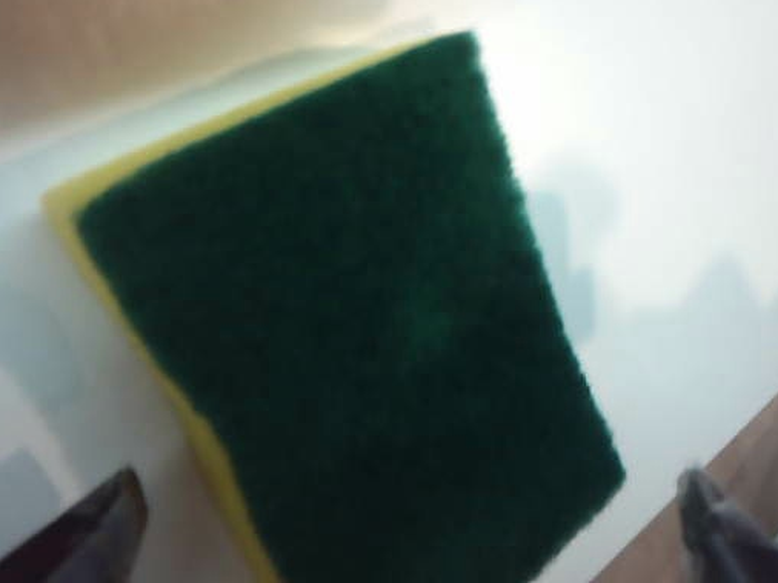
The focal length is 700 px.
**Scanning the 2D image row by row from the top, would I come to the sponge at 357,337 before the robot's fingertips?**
yes

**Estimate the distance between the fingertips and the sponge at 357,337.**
27 mm

